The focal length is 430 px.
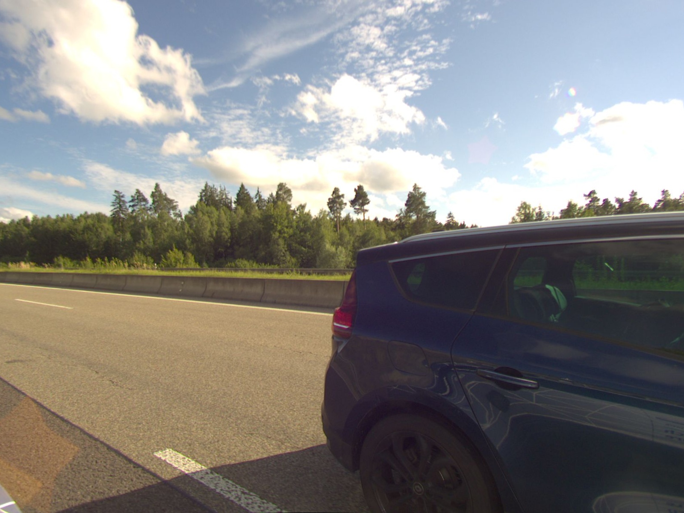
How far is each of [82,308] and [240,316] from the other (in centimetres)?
671

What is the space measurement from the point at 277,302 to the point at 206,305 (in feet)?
8.04

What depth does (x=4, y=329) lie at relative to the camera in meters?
9.16

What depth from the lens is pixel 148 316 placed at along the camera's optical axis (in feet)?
36.3

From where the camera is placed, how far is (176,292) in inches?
709

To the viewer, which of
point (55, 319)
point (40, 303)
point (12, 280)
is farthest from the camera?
point (12, 280)

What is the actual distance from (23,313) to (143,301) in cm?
413

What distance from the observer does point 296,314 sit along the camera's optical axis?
36.7 feet

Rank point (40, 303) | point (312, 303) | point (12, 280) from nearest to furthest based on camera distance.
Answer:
1. point (312, 303)
2. point (40, 303)
3. point (12, 280)

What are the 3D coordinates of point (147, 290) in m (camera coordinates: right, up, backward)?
(-9.19, -1.54, -19.50)

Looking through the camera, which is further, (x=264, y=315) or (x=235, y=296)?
(x=235, y=296)

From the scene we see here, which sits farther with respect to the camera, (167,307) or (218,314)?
(167,307)

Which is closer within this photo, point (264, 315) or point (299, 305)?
point (264, 315)

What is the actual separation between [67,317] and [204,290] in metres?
6.07

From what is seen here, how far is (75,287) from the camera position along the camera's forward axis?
24706 mm

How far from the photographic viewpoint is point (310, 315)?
11.1 metres

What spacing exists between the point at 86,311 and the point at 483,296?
13.3m

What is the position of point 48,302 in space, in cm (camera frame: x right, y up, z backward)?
(-1142, -174, -1578)

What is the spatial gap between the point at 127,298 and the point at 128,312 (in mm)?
5815

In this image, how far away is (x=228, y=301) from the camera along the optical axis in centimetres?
1546

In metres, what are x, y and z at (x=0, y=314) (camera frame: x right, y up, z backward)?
(-10.26, -1.69, -12.08)

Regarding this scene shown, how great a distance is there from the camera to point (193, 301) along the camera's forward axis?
1545 cm

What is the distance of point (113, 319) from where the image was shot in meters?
10.6
